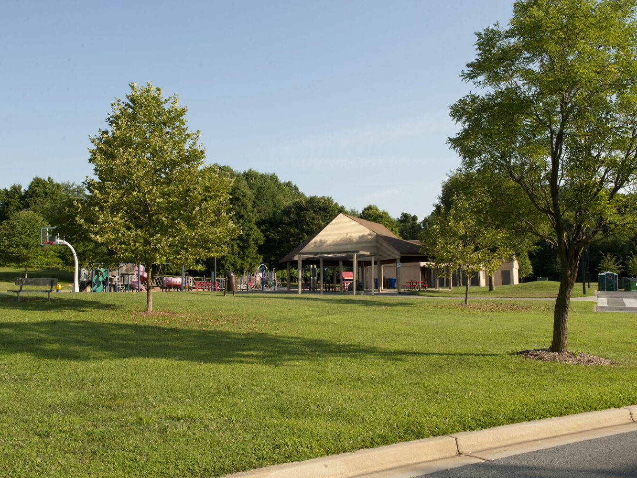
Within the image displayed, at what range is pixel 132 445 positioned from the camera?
4835 millimetres

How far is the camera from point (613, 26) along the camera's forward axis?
9.37m

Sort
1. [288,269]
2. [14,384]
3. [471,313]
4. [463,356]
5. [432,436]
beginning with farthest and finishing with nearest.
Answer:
[288,269]
[471,313]
[463,356]
[14,384]
[432,436]

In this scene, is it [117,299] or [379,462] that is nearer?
[379,462]

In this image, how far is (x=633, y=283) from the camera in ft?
144

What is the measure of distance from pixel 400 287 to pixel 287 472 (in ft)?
137

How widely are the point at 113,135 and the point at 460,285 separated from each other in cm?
4428

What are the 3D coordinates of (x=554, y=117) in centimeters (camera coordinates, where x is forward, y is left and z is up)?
(1031, -493, 253)

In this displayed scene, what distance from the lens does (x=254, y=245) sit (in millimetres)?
58393

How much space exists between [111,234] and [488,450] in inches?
574

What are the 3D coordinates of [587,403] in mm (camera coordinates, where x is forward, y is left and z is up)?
(6591, -3597, -2201)

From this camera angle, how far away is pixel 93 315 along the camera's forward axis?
53.9 ft

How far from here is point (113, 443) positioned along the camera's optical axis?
4.89 m

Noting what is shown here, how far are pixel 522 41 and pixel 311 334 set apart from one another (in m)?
8.73

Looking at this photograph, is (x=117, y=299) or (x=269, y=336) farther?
(x=117, y=299)

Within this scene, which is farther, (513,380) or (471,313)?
(471,313)

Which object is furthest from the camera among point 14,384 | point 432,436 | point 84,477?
point 14,384

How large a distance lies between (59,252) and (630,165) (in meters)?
66.9

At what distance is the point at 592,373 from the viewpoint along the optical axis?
337 inches

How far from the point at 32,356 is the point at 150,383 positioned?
327cm

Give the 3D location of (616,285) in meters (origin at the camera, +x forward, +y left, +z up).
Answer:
(44.59, -26.96, -4.22)

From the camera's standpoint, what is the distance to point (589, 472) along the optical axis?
15.1ft

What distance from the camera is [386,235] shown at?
43.1 m
